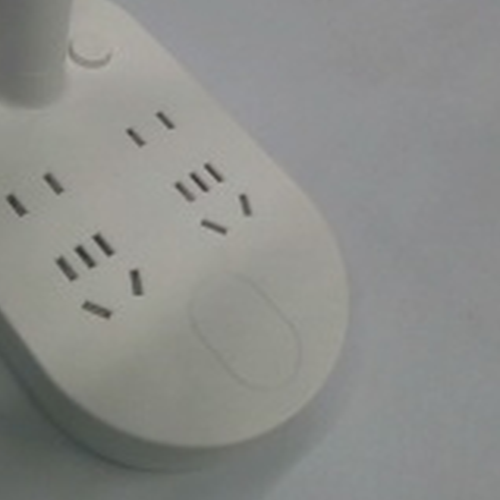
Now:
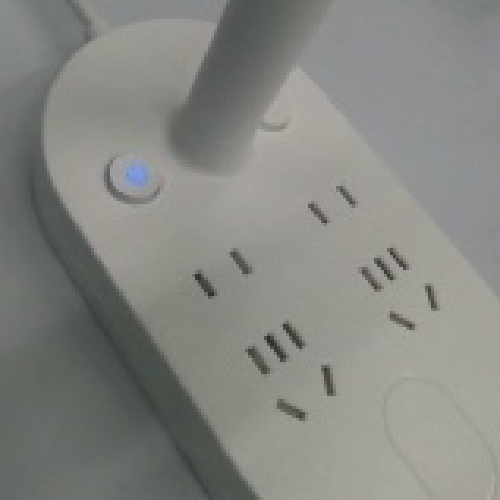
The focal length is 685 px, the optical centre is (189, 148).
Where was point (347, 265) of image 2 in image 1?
[162, 181]
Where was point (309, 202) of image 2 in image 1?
[127, 128]
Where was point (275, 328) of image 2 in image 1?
[85, 240]
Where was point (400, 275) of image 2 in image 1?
[215, 186]
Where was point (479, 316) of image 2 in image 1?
[292, 217]
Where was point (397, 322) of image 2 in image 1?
[209, 228]
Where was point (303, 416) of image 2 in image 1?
[108, 314]
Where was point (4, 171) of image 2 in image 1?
out of view
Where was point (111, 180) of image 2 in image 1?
out of view
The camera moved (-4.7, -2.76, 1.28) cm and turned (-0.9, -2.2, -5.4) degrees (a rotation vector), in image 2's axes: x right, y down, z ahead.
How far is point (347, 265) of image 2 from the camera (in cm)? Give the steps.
In image 1: (162, 181)
Lens distortion: small
Corrected for the turn = (162, 181) rotated by (0.9, 2.2, 5.4) degrees = (186, 169)
Parallax in x = 186 − 347 = -161 px
Pixels from centre = 186 − 189 = -3 px
Depth = (focal length × move right − pixels from centre × move ahead) / parallax = (685 × (-4.7) − (-3) × 1.28) / (-161) = (-3219.5 − (-3.84)) / (-161) = -3215.66 / (-161) = 20.0 cm
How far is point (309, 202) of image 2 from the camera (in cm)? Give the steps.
In image 1: (127, 128)
Lens distortion: small
Corrected for the turn = (127, 128) rotated by (0.9, 2.2, 5.4) degrees = (156, 113)
Parallax in x = 156 − 309 = -153 px
Pixels from centre = 156 − 189 = -33 px
Depth = (focal length × move right − pixels from centre × move ahead) / parallax = (685 × (-4.7) − (-33) × 1.28) / (-153) = (-3219.5 − (-42.24)) / (-153) = -3177.26 / (-153) = 20.8 cm
